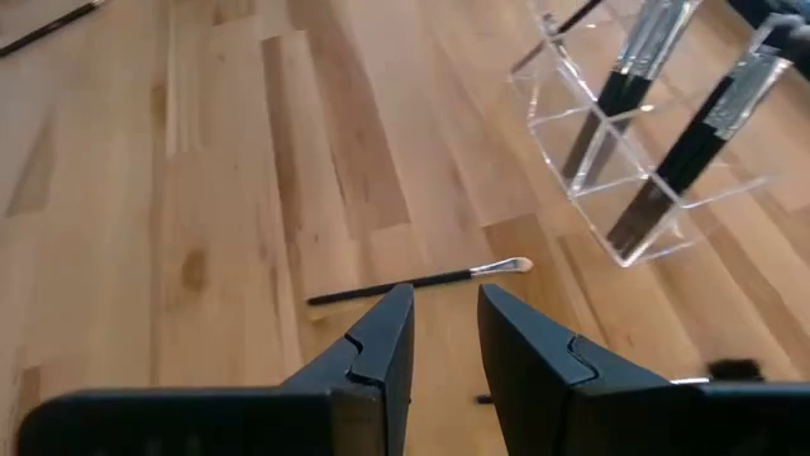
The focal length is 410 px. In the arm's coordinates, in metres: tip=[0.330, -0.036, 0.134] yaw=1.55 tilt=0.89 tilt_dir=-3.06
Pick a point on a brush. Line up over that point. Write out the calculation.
Brush: at (515, 265)
Where the gripper would land: (462, 388)
Offset right in the image ≈ 0.037 m
Offset up in the image ≈ 0.074 m
Image right, in the arm's axes = (cos(yaw), sin(yaw)) = (cos(1.55), sin(1.55)) = (0.021, 1.000)
Image up, in the arm's axes = (-sin(yaw), cos(yaw)) = (-1.000, 0.021)
Move = offset right * image right + offset up * image up = 0.037 * (0.021, 1.000) + 0.074 * (-1.000, 0.021) = (-0.073, 0.039) m
Goal = tip + move = (0.330, -0.036) + (-0.073, 0.039) = (0.257, 0.003) m
Length of the move = sqrt((-0.073)^2 + 0.039^2) = 0.083 m
Already lined up (within 0.02 m)? 0.083 >= 0.02, so no
